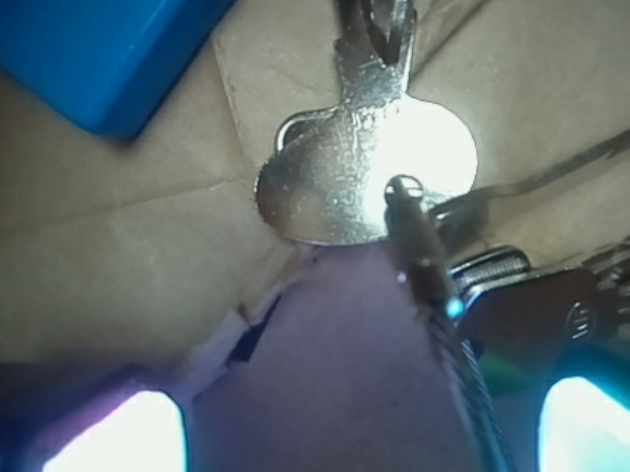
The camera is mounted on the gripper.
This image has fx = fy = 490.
Looking through the camera, the point at <629, 76> is about 3.0 inches away.
The camera is separated from the silver keys at pixel <374, 163> by 2.9 inches.
Relative to the camera, the point at <164, 27> sits at a depth of 2.6 inches.
The real-world distance between the point at <629, 76> and the silver keys at pixel <374, 163> is approximately 1.9 inches.
From where the picture was taken, the point at <355, 368> is about 3.4 inches away.
The point at <53, 100> appears at a camera distance of 2.6 inches.
Seen from the camera, the point at <276, 229> lies at a depth of 3.0 inches.
